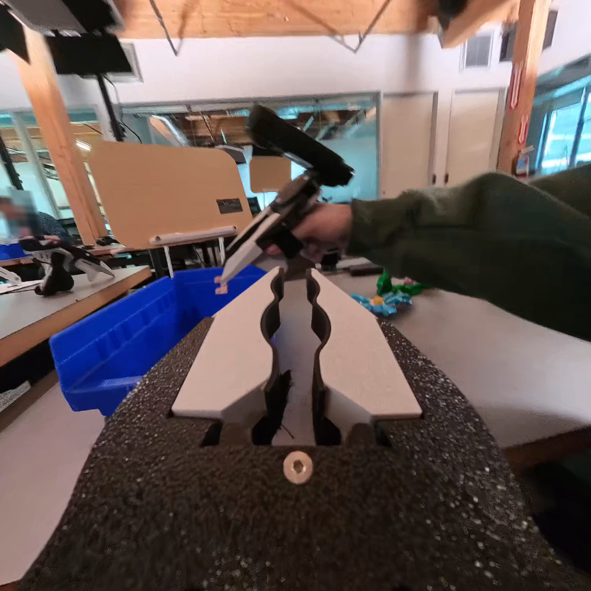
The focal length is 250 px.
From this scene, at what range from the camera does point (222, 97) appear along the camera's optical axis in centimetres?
340.2

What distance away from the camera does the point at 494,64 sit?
152.93 inches

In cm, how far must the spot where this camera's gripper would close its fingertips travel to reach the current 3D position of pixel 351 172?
19.3

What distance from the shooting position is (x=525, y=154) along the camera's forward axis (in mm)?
2936

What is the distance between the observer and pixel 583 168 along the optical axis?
7.57 inches

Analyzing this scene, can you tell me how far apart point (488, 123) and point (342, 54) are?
2.747 m

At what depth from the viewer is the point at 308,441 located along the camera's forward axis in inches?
8.64

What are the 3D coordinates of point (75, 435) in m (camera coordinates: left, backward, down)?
(0.226, -0.254, 0.144)

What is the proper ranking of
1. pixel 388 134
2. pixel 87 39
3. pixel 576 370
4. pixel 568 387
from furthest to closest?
pixel 388 134
pixel 87 39
pixel 576 370
pixel 568 387

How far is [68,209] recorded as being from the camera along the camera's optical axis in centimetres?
358.0

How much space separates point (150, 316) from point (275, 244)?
9.90 inches

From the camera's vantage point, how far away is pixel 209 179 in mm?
653

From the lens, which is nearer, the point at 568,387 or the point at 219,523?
the point at 219,523

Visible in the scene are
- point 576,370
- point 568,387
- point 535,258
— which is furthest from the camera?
point 576,370

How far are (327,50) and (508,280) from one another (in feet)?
15.411

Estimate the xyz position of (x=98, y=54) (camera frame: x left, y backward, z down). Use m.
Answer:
(0.486, -0.612, -0.595)

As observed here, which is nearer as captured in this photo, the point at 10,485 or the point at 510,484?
the point at 510,484

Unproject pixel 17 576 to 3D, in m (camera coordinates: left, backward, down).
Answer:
(0.171, -0.152, 0.172)

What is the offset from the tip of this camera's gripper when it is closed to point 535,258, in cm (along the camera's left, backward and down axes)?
(-18.8, -4.3, -1.4)

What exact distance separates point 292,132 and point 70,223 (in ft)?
12.745

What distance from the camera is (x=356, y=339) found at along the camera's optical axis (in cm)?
8.6

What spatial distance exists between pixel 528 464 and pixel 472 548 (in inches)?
9.14

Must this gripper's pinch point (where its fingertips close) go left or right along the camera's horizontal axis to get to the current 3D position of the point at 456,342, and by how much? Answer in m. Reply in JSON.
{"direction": "right", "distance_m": 0.223}

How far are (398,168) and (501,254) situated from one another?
477.1 centimetres

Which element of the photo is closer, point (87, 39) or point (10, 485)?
point (10, 485)

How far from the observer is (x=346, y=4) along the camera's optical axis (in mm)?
3258

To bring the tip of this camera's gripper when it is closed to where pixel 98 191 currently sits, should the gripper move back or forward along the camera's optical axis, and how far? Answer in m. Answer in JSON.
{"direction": "forward", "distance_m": 0.357}
